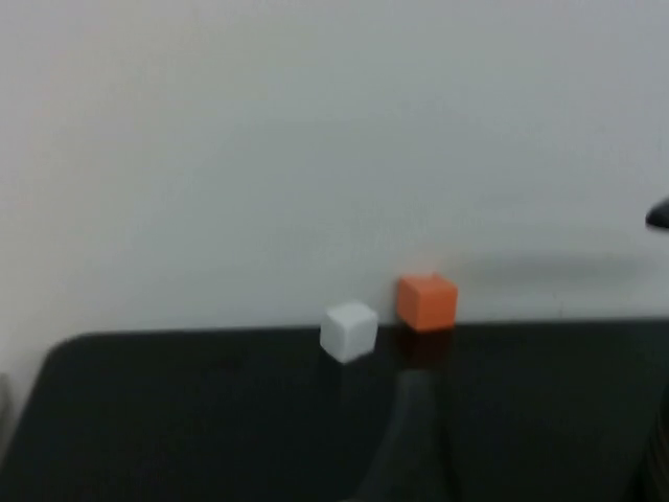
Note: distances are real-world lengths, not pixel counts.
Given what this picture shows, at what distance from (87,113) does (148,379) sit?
0.201 m

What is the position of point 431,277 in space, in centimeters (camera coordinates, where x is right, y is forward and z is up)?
(9.0, 56.4, -1.6)

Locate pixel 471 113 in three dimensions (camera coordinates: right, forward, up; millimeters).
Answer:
(111, 497, 115)

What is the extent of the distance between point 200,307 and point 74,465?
166 mm

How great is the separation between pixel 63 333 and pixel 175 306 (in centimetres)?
9.3

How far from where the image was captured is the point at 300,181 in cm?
49.6

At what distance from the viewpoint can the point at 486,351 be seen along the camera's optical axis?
553mm

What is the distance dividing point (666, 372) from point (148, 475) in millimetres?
426

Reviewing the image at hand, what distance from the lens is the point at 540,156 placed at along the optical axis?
0.525 meters

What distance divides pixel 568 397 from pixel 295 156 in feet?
0.935

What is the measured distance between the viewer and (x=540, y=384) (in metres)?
0.515

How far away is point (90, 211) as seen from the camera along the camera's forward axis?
48.4 cm

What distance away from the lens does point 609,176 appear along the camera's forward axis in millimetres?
545

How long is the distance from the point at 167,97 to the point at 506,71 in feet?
0.836

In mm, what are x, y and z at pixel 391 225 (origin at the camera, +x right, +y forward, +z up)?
(51, 529, 29)

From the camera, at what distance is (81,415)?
0.444 meters

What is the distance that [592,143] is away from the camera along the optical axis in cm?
52.8

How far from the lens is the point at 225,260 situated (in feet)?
1.692
